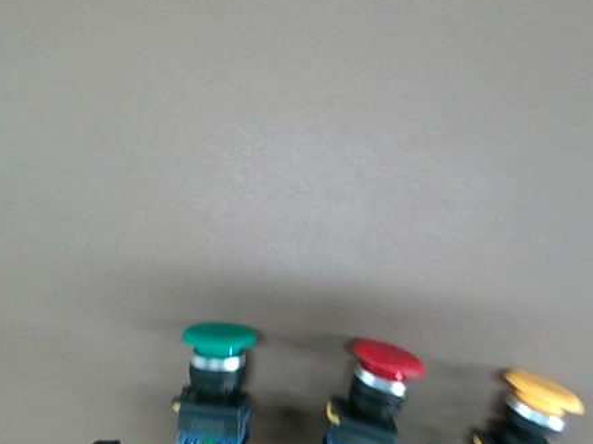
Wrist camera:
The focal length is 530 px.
What's the overall length of the green-capped button?

The span of the green-capped button along its longest direction is 3.7cm.

Checking: how far is the green-capped button from my camera right now?

The z-distance from the camera to the green-capped button is 26.6cm.

